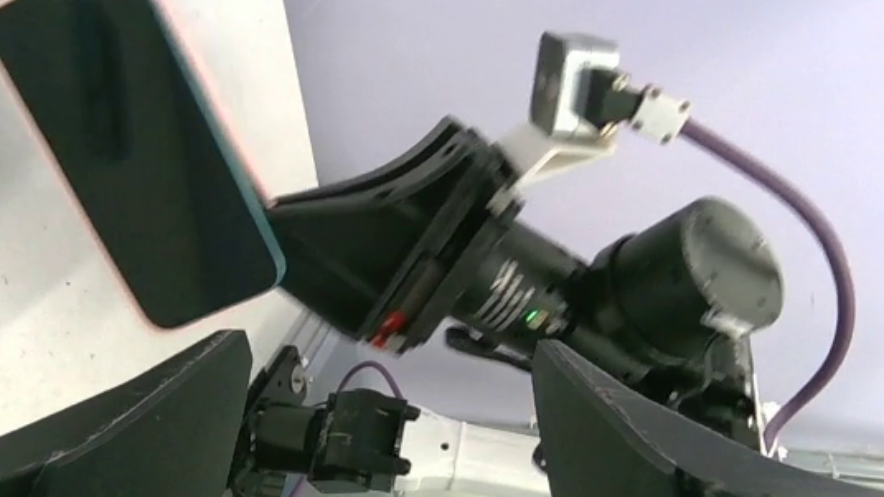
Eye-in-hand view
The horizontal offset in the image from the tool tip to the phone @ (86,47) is 12.1 cm to the left.
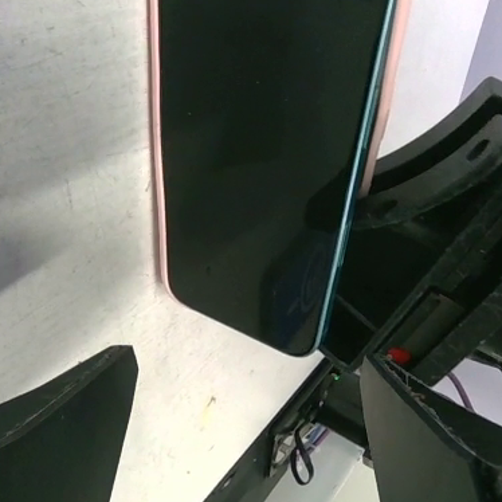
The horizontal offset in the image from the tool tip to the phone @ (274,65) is 0.7 cm to the right.
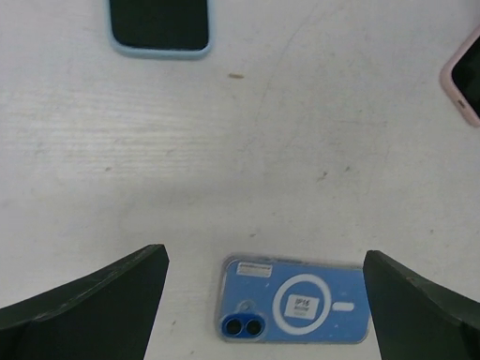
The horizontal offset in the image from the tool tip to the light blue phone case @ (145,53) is 9.4 cm to the left.
